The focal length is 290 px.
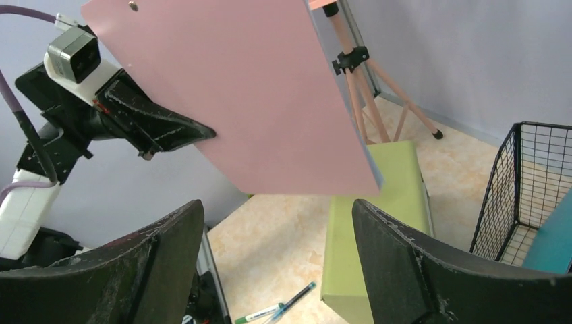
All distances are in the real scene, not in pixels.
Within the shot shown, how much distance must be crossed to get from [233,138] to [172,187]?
2.004 feet

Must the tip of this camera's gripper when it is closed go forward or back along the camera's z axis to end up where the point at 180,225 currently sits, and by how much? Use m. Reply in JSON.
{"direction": "back", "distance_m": 0.037}

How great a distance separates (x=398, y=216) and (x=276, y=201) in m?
0.471

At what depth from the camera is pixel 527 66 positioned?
0.486 metres

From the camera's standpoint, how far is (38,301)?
4.9 centimetres

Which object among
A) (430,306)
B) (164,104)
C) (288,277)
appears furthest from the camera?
(288,277)

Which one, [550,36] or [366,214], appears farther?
[550,36]

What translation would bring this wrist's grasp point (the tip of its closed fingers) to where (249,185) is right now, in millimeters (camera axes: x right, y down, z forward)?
(-51, 12, 285)

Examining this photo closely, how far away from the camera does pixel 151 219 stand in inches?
35.28

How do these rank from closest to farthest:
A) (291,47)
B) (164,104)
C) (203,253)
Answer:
(291,47) < (164,104) < (203,253)

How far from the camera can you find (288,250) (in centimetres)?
72.1

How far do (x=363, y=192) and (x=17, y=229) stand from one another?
0.503 meters

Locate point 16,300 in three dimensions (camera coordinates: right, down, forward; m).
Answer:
(-0.043, 0.022, 0.046)

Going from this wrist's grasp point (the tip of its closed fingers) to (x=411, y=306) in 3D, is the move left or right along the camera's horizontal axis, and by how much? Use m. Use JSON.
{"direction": "right", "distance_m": 0.039}

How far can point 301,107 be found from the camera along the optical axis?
0.268 metres

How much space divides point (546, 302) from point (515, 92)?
649 mm

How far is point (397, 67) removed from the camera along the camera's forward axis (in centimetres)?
81.1

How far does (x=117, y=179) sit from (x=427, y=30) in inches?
33.67

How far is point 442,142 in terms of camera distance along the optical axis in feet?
2.300

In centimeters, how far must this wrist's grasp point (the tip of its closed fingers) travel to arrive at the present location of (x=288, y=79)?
13.4

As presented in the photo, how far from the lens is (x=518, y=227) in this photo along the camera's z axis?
1.660ft

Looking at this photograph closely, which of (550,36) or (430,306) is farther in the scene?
(550,36)

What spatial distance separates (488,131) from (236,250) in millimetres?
693

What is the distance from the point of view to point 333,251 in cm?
42.8

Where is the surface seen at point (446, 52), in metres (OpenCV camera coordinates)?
(0.343, -0.239, 0.620)

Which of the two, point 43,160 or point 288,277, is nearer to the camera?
point 43,160

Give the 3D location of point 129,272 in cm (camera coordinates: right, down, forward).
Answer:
(-4.1, 2.8, 7.5)
